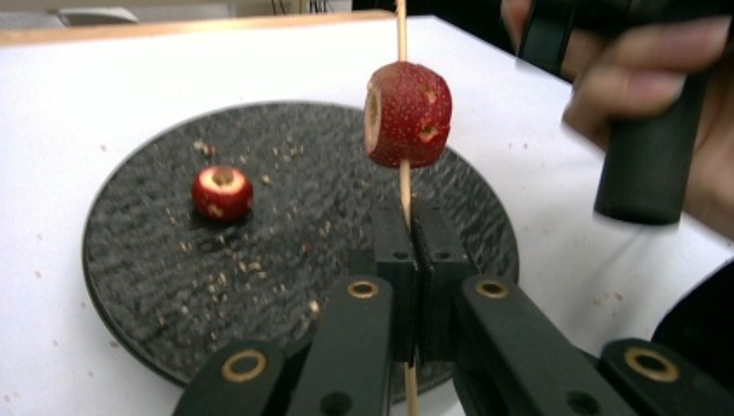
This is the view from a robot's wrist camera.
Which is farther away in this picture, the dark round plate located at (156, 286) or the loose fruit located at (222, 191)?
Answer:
It would be the loose fruit.
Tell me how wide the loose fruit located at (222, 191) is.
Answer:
It's about 2.8 cm across.
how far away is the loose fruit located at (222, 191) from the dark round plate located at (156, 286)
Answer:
The distance is about 5.3 cm.
